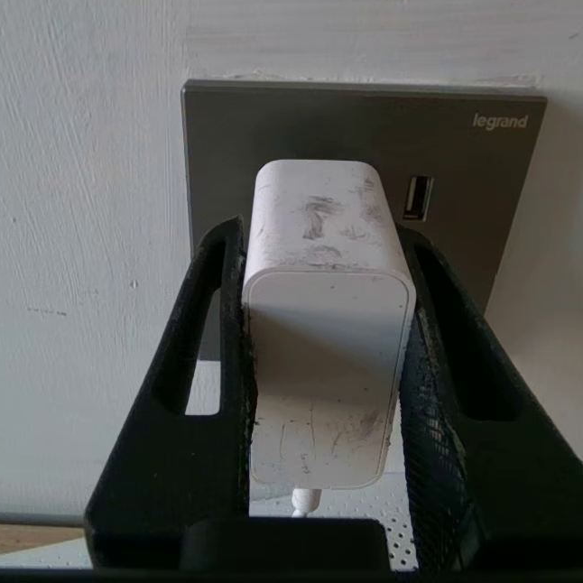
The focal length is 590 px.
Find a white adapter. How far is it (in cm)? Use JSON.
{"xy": [328, 321], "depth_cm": 10.4}
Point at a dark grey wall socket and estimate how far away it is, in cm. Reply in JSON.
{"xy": [464, 158], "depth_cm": 14.9}
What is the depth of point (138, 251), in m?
0.178
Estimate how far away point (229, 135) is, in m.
0.148
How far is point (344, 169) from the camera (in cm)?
13.2
